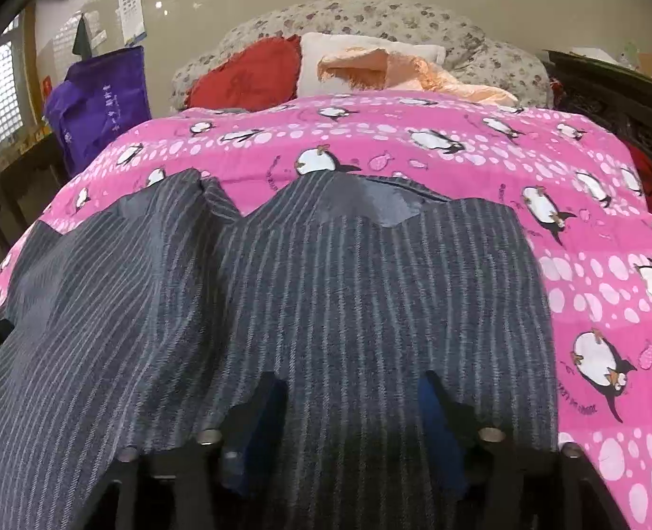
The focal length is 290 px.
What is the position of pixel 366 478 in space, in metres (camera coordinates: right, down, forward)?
(0.013, 0.072, 0.080)

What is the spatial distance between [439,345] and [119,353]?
147mm

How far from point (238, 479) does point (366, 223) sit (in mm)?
136

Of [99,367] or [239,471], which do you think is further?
[99,367]

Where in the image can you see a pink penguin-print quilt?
(626,262)

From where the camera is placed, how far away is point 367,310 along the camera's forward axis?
0.13 m

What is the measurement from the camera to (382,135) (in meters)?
0.24

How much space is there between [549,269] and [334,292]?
0.15 m

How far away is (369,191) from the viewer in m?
0.18

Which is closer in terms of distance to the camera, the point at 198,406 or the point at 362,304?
the point at 198,406

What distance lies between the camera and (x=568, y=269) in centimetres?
15.6

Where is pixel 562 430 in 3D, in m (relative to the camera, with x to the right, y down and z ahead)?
(0.117, 0.077, 0.090)

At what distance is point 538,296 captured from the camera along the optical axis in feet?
0.38

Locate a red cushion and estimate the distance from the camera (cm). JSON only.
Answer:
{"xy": [247, 74], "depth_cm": 71.7}

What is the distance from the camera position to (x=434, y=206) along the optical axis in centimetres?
15.7

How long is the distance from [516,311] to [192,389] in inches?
5.73

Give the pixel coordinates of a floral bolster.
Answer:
[365, 15]

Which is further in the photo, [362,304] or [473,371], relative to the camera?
[362,304]

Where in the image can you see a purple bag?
[100, 102]

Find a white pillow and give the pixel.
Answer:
(340, 45)

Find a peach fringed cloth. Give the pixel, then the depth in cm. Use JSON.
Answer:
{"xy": [403, 76], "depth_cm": 55.3}

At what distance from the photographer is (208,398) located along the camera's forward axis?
0.10 m

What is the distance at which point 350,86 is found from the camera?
24.85 inches
